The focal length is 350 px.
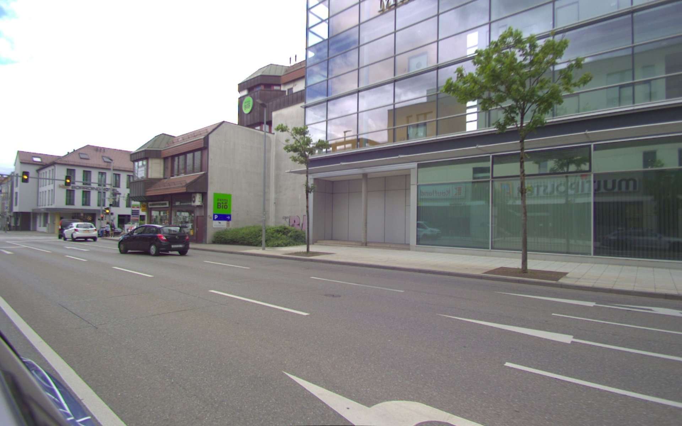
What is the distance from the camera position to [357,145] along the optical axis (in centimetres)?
2295

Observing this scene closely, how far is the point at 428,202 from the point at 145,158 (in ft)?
81.4

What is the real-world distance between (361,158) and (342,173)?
141 inches

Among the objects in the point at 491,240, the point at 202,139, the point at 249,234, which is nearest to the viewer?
the point at 491,240

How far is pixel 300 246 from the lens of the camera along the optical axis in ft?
65.9

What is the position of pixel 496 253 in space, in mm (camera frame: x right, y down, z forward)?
(6780, 1712, 14961)

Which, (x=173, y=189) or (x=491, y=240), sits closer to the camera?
(x=491, y=240)

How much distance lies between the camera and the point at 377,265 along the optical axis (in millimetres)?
12658

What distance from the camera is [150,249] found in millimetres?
16491

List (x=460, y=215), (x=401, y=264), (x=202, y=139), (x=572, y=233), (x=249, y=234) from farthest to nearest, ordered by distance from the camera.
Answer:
(x=202, y=139) → (x=249, y=234) → (x=460, y=215) → (x=572, y=233) → (x=401, y=264)

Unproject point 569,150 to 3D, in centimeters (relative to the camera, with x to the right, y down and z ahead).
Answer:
(955, -245, 1449)

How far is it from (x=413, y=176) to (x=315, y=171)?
6131 mm

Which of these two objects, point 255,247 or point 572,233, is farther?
point 255,247

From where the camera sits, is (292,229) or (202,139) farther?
(202,139)

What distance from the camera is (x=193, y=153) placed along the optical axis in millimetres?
26873

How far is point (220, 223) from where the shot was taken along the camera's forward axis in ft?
86.7

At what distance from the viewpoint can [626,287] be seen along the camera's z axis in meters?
8.27

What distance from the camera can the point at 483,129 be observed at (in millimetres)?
15600

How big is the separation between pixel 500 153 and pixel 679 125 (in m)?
5.70

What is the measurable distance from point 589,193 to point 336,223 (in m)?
14.2

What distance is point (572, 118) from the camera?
13377mm

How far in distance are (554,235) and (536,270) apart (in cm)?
431

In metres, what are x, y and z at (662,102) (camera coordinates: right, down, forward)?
(10.88, -3.55, 11.79)
